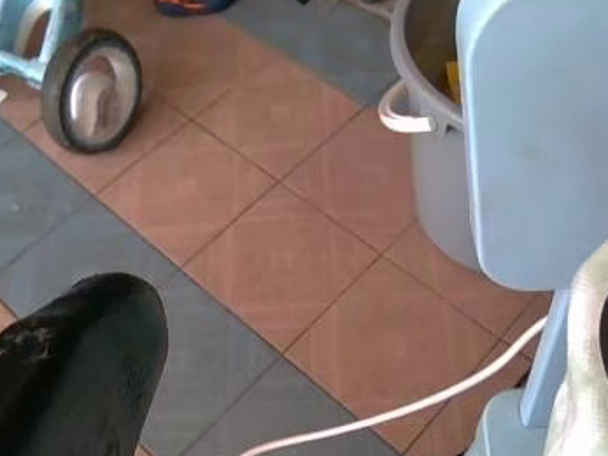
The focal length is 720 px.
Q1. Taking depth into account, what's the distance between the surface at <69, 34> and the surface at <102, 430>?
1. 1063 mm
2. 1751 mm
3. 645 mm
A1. 1

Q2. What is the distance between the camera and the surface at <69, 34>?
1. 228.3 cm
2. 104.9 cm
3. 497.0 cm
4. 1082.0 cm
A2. 2

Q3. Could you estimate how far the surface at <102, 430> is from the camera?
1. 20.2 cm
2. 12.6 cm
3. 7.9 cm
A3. 3

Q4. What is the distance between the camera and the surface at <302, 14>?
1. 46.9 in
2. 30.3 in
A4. 1

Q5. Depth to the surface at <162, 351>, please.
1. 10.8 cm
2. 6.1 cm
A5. 1

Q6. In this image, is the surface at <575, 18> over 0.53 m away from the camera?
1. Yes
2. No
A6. 2

